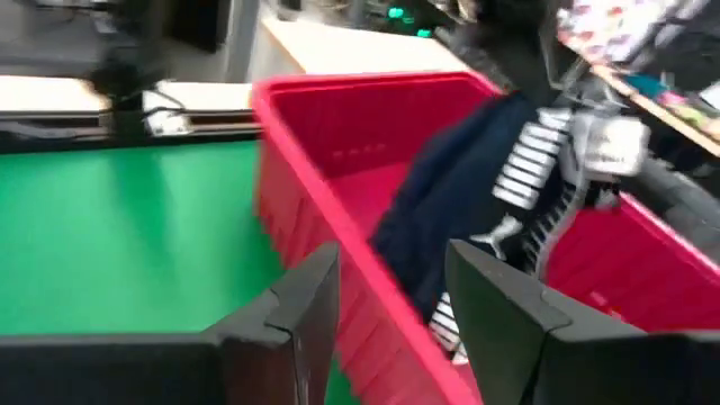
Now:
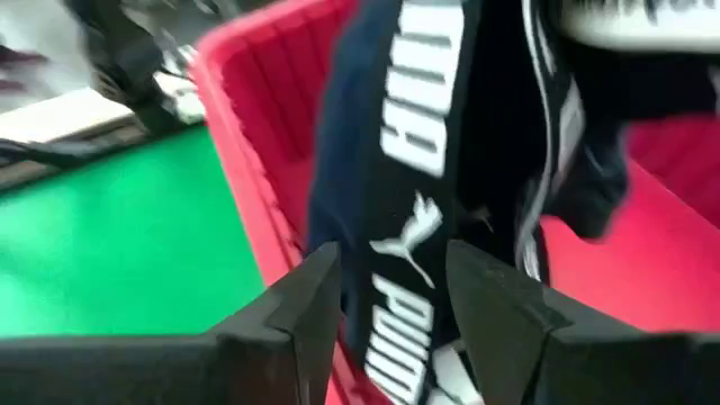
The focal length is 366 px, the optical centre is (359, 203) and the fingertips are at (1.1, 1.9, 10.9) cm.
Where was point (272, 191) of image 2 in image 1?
[333, 192]
